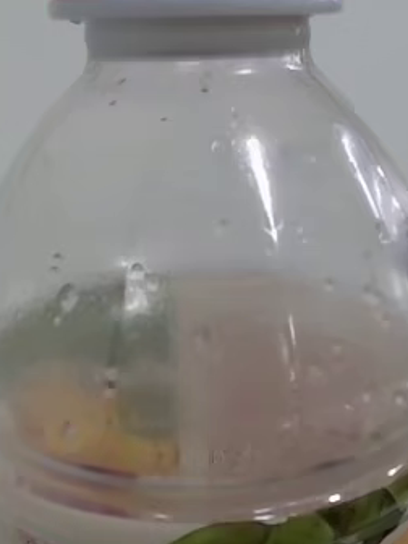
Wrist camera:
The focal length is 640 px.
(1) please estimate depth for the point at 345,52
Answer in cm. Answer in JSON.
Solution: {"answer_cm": 38.8}
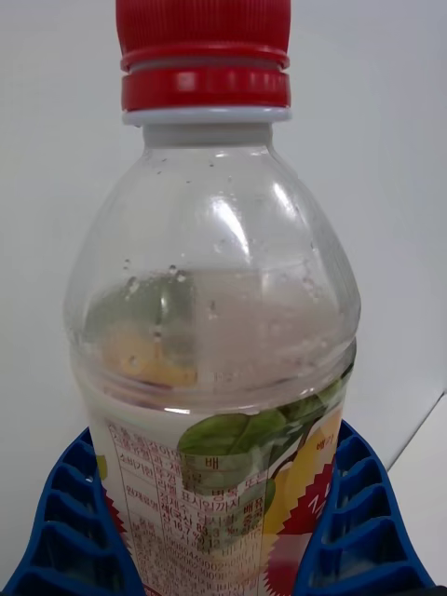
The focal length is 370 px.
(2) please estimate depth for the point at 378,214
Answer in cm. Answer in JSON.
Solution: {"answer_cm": 32.5}
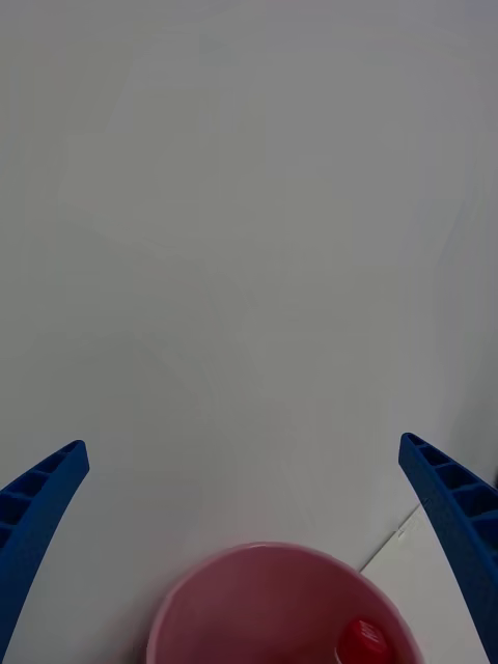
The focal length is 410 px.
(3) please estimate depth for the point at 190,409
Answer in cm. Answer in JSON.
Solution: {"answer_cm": 27.2}
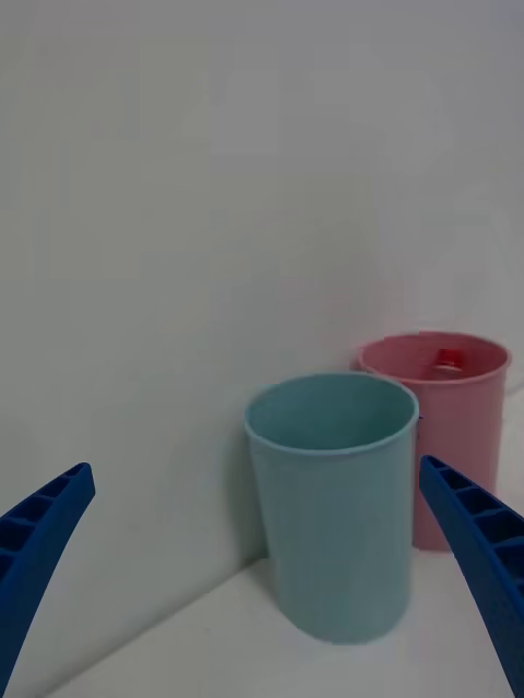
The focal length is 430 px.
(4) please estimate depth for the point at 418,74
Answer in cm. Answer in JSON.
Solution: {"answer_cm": 50.7}
